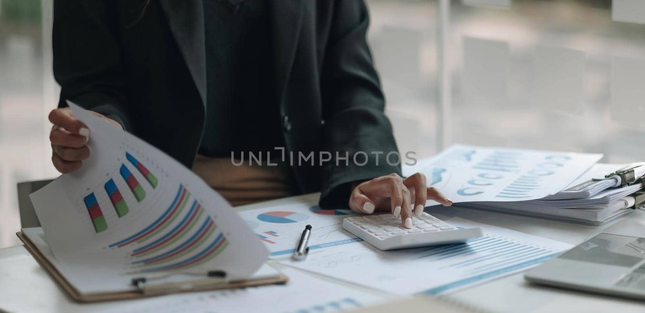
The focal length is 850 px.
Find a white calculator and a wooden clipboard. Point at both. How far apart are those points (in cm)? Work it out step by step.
White calculator: pixel (404, 236), depth ≈ 92.4 cm
Wooden clipboard: pixel (127, 293), depth ≈ 80.2 cm
Gap across the image ≈ 27.7 cm
Depth gap = 92.4 - 80.2 = 12.2 cm
Straight-line distance = sqrt(gap across the image^2 + depth gap^2) = sqrt(27.7^2 + 12.2^2) = 30.3 cm
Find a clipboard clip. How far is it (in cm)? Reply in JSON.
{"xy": [180, 286], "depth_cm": 81.0}
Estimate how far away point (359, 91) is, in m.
1.364
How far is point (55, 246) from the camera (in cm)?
91.1
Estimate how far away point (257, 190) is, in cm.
134.1
